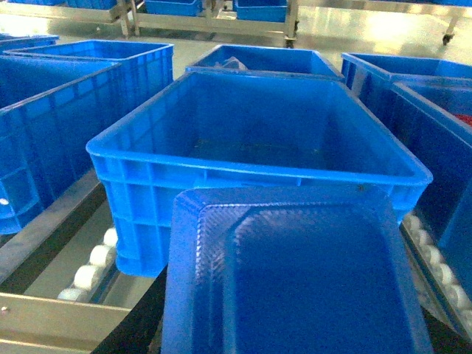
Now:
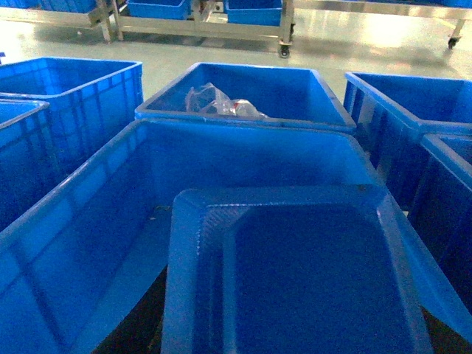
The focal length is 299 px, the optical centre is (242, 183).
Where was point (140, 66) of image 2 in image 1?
[172, 47]
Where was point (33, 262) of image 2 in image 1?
[153, 126]
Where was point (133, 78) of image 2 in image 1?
[167, 56]
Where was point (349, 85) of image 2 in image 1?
[344, 63]
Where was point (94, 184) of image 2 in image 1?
[173, 99]
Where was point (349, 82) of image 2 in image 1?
[344, 59]
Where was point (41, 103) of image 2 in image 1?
[115, 63]
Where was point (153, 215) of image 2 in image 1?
[197, 144]
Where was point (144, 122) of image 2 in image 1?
[194, 73]
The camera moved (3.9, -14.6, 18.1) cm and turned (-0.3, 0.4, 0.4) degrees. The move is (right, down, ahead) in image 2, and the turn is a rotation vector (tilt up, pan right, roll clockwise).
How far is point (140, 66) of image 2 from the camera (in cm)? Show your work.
Same point in image 1: (172, 47)
Lens distortion: small
With the camera's turn undone = (172, 47) rotated by (0.3, -0.4, -0.4) degrees = (169, 45)
Disparity in x = 169 - 140 = 29 px
Pixels from centre = 169 - 242 = -73 px
Depth = (focal length * move right - pixels from centre * move ahead) / disparity = (299 * 3.9 - (-73) * 18.1) / 29 = (1166.1 - (-1321.3)) / 29 = 2487.4 / 29 = 85.8 cm
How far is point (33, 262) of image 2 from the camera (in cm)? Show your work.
Same point in image 1: (153, 126)
Lens distortion: small
With the camera's turn undone = (153, 126) rotated by (0.3, -0.4, -0.4) degrees = (150, 125)
Disparity in y = 125 - 262 = -137 px
Pixels from centre = 125 - 183 = -58 px
Depth = (focal length * move down - pixels from centre * move ahead) / disparity = (299 * (-14.6) - (-58) * 18.1) / (-137) = (-4365.4 - (-1049.8)) / (-137) = -3315.6 / (-137) = 24.2 cm
